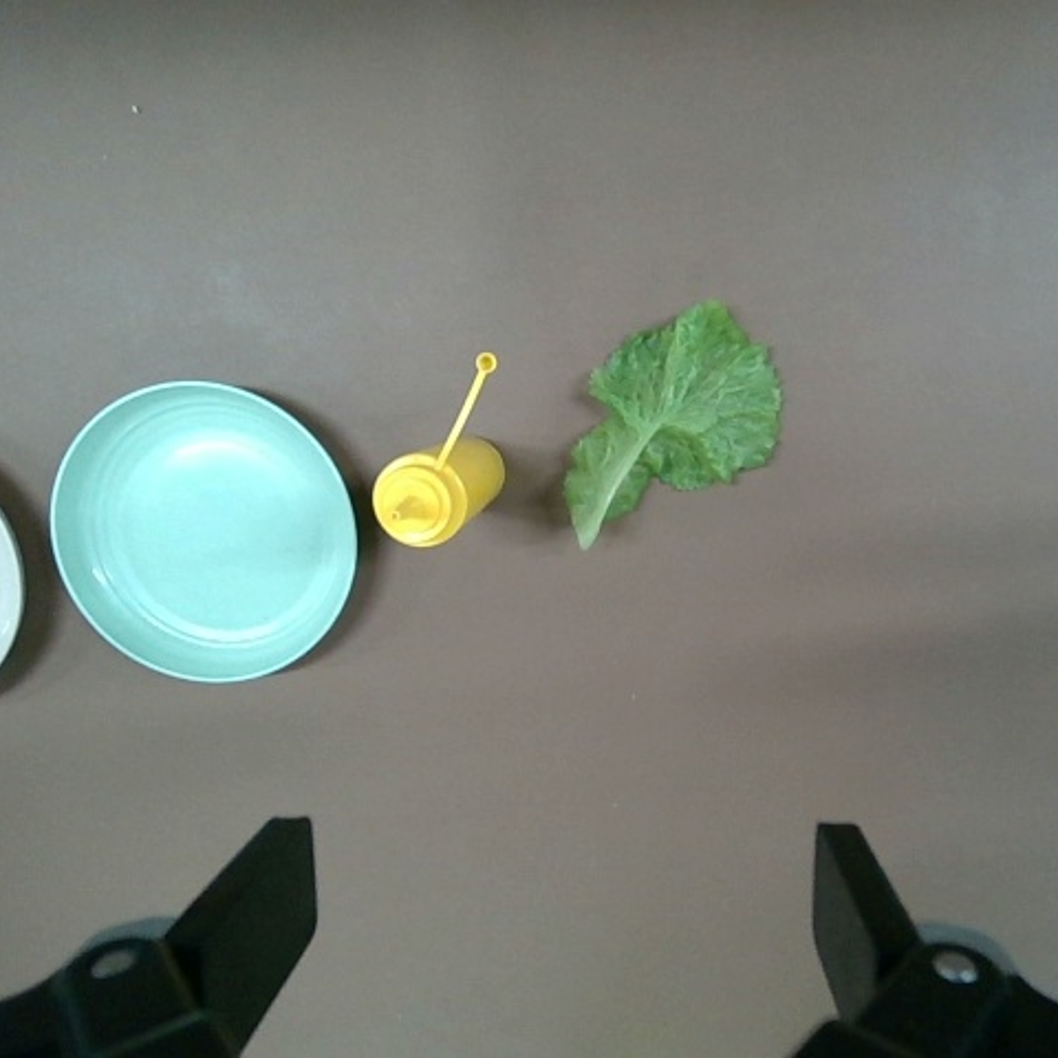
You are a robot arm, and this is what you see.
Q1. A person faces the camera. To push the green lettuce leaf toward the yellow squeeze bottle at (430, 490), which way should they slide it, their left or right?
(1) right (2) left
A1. 1

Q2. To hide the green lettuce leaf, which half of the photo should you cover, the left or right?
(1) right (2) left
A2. 1

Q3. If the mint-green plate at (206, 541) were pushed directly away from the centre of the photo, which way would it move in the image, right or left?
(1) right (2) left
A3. 2

